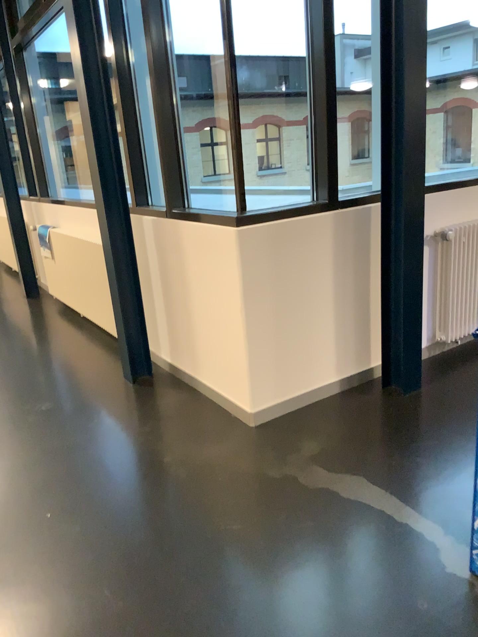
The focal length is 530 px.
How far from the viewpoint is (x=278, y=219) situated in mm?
2643

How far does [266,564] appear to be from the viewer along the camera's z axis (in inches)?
73.5

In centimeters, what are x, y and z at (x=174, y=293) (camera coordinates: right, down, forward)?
(-39, -11, 328)

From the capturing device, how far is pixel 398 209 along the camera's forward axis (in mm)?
2770

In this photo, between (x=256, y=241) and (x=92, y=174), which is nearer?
(x=256, y=241)

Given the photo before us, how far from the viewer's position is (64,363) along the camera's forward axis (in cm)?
395

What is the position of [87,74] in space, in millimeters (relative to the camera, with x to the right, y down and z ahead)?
(-853, -1341, 2994)

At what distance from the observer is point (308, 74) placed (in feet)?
8.71

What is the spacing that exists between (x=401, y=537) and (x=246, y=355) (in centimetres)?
111

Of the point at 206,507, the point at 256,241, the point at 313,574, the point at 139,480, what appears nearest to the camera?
the point at 313,574

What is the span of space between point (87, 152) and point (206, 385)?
155 centimetres

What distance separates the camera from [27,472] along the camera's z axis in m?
2.58

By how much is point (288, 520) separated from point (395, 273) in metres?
1.47

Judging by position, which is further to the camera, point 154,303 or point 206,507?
point 154,303

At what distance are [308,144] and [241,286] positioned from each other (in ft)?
2.77

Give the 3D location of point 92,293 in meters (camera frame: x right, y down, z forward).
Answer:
(-1.16, -0.14, 4.22)

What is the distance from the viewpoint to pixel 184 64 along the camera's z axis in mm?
3350

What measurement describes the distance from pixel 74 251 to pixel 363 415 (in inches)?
103

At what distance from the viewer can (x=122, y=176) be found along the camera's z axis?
11.2 feet

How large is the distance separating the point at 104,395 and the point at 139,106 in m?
1.85

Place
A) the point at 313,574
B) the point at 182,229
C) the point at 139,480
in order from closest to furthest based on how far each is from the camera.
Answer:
the point at 313,574 < the point at 139,480 < the point at 182,229

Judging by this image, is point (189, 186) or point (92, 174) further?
point (189, 186)

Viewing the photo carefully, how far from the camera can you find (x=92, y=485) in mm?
2430
